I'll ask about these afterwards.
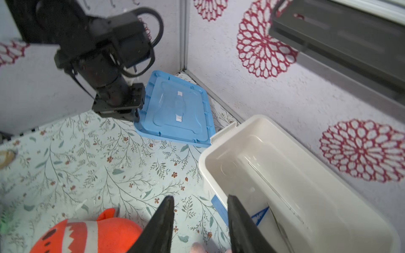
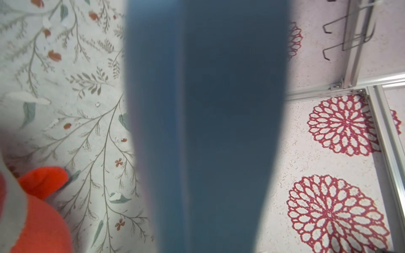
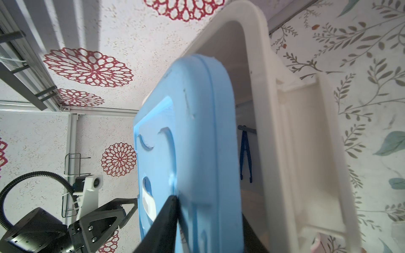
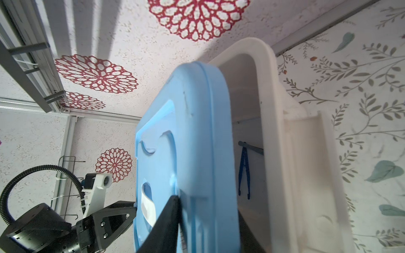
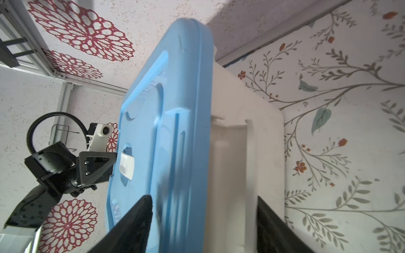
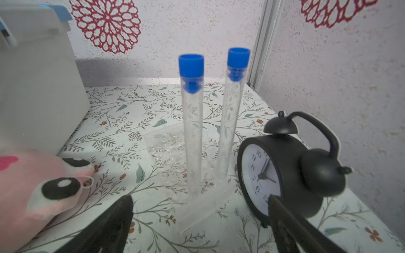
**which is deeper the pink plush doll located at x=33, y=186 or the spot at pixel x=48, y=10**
the spot at pixel x=48, y=10

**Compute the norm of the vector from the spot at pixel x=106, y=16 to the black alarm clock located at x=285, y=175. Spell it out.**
fifty-three centimetres

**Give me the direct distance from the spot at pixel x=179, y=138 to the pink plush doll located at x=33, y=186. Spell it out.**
eighteen centimetres

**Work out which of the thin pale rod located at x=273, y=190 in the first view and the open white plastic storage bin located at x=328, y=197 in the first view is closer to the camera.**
the open white plastic storage bin

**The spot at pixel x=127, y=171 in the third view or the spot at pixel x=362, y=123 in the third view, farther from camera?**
the spot at pixel x=127, y=171 in the third view

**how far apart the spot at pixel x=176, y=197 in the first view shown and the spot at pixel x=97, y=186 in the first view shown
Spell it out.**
twenty-two centimetres

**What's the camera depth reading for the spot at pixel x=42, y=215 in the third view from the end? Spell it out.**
twenty-seven centimetres

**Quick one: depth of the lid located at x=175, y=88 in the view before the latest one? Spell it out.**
nine centimetres

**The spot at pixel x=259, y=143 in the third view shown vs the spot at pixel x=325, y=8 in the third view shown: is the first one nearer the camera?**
yes

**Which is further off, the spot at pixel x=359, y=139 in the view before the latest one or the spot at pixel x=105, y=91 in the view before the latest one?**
the spot at pixel x=105, y=91 in the view before the latest one

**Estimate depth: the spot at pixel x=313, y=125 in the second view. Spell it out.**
fifty-two centimetres

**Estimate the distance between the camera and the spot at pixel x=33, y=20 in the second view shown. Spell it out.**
sixteen centimetres

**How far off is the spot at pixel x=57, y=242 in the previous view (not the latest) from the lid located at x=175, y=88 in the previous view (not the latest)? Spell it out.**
ninety-three centimetres

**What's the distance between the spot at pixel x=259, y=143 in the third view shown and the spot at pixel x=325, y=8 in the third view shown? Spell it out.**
twenty-five centimetres

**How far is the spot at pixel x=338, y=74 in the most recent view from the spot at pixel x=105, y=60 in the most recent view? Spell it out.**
sixty centimetres

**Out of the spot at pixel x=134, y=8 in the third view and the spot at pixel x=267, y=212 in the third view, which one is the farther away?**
the spot at pixel x=134, y=8 in the third view

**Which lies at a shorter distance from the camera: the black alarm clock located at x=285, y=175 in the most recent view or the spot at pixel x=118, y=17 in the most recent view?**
the black alarm clock located at x=285, y=175 in the most recent view

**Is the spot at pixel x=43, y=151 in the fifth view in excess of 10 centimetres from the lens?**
yes

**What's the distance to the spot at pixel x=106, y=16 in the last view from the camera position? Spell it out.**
thirty-nine centimetres

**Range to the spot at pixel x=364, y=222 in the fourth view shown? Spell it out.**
seventeen centimetres

